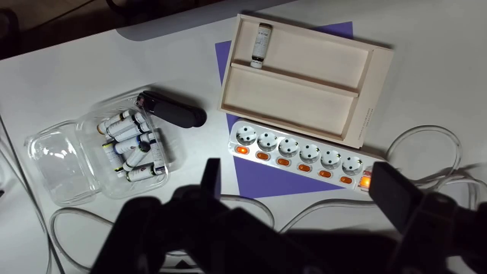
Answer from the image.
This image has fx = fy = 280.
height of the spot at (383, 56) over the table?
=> 0.023 m.
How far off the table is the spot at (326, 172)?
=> 0.041 m.
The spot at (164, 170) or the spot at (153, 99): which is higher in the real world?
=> The spot at (153, 99).
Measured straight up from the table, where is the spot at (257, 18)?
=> 0.018 m.
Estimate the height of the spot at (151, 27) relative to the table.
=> 0.000 m.
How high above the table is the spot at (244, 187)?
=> 0.000 m.
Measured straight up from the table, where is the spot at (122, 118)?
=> 0.029 m.
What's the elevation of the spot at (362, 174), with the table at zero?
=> 0.042 m.
